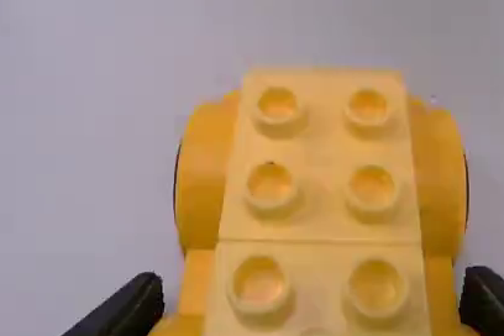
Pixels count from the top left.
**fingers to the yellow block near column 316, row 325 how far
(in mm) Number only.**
30

